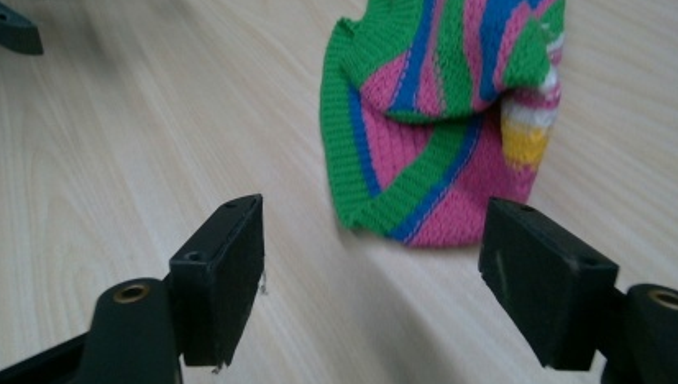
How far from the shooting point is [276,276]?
161 millimetres

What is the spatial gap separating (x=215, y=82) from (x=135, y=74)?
2.40 inches

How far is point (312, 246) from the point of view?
16.6cm

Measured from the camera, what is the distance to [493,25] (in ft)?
0.470

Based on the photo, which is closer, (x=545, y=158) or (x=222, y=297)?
(x=222, y=297)

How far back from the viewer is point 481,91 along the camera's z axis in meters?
0.149

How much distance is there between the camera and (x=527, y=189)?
0.477ft

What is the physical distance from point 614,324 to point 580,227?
0.352 feet

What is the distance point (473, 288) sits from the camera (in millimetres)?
149

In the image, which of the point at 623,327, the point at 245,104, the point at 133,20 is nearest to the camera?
the point at 623,327

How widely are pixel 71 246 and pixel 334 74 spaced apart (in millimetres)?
168

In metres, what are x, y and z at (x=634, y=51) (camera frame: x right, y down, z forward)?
(0.165, -0.079, 0.199)

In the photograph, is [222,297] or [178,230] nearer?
[222,297]

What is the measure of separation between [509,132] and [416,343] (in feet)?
0.310

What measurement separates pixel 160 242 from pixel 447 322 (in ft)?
0.457

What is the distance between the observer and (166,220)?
181 millimetres

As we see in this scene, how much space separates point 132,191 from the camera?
192 millimetres

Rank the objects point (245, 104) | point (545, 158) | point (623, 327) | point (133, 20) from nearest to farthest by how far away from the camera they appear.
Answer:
point (623, 327) → point (545, 158) → point (245, 104) → point (133, 20)

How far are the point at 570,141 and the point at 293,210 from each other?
0.466 ft

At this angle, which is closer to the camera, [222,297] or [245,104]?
[222,297]

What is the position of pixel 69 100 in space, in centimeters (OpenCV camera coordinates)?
(-17.7, -6.0, 23.2)

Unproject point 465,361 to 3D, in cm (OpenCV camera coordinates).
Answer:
(4.9, 6.6, 13.7)

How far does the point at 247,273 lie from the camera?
8.5cm
